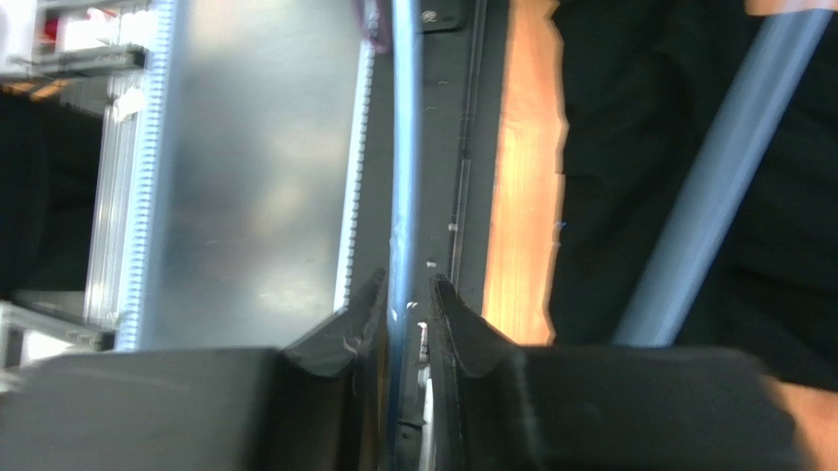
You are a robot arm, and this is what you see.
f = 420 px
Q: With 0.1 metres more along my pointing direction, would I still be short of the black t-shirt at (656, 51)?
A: yes
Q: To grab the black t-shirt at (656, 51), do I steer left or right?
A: right
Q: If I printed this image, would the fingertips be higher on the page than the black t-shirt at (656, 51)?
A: no
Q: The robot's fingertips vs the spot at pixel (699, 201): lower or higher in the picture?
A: lower
